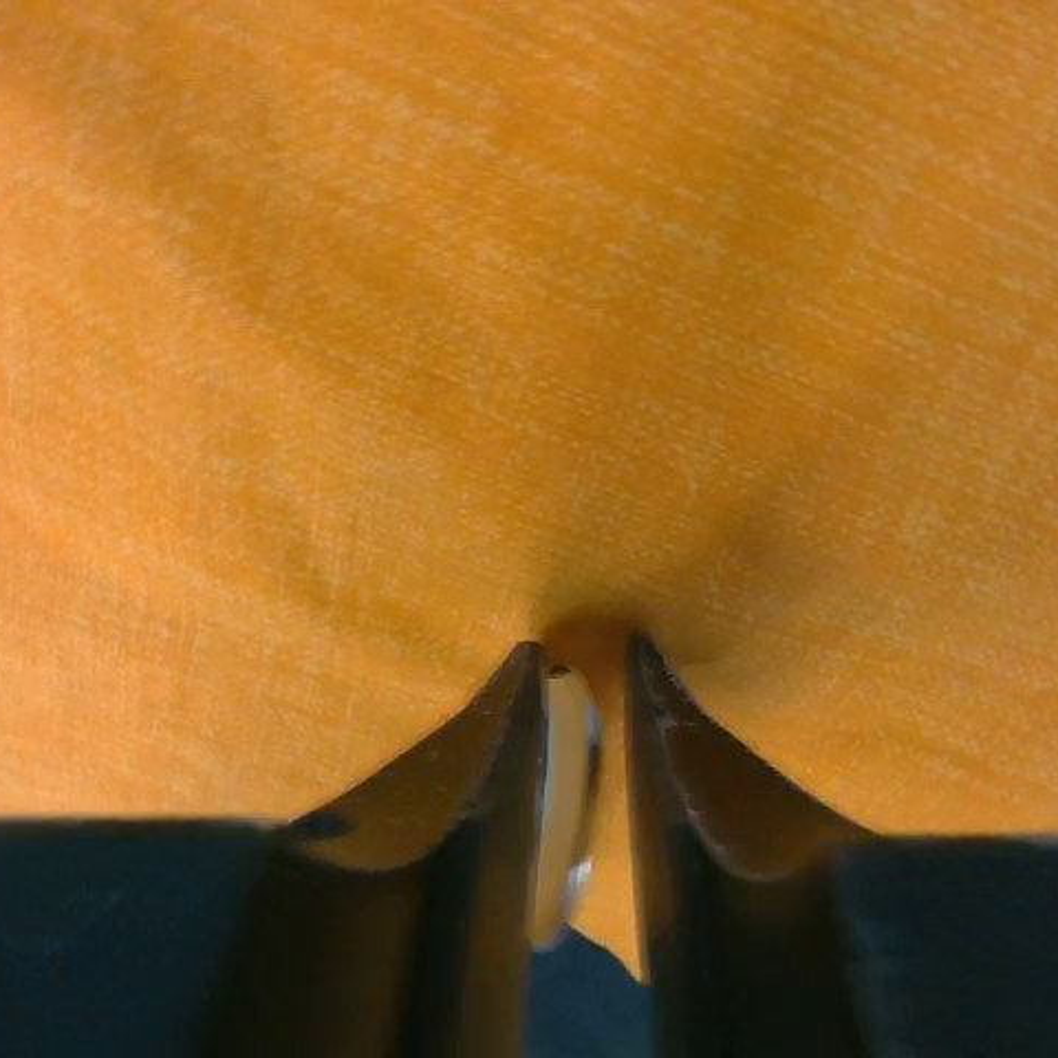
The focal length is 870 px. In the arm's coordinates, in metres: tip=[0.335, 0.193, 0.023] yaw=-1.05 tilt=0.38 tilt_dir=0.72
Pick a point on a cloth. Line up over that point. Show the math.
Cloth: at (849, 347)
Where the gripper would land: (585, 643)
Offset right in the picture ≈ 0.037 m
Offset up in the picture ≈ 0.055 m
Picture right, in the arm's axes = (cos(yaw), sin(yaw)) = (cos(-1.05), sin(-1.05)) = (0.498, -0.867)
Picture up, in the arm's axes = (-sin(yaw), cos(yaw)) = (0.867, 0.498)
Move = offset right × picture right + offset up × picture up = 0.037 × (0.498, -0.867) + 0.055 × (0.867, 0.498) = (0.066, -0.005) m
New position = tip + move = (0.335, 0.193) + (0.066, -0.005) = (0.401, 0.188) m
Distance to move = √(0.066² + (-0.005)²) = 0.066 m
Already lined up (within 0.02 m)? 0.066 ≥ 0.02, so no
